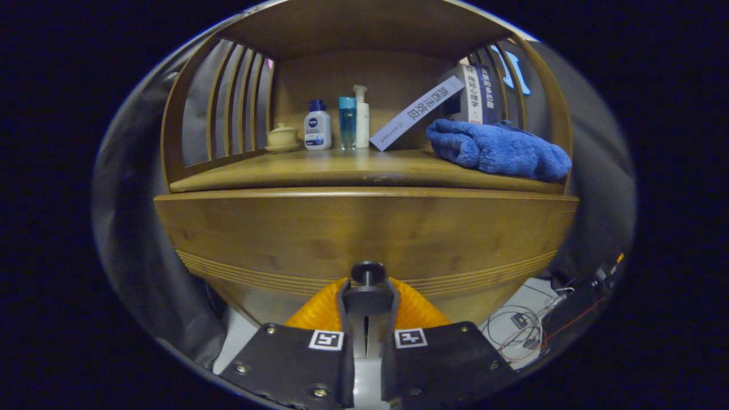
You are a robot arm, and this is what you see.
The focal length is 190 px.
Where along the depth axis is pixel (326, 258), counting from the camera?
134 millimeters.

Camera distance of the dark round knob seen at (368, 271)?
135 millimeters.

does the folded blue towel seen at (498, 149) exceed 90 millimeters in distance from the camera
Yes.

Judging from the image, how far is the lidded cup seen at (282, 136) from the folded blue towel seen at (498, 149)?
410 millimeters.

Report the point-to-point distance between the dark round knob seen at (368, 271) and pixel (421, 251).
44 millimeters.

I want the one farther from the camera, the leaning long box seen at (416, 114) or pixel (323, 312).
The leaning long box seen at (416, 114).

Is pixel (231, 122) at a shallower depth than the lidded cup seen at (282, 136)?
Yes.

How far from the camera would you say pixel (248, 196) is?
113 millimeters.

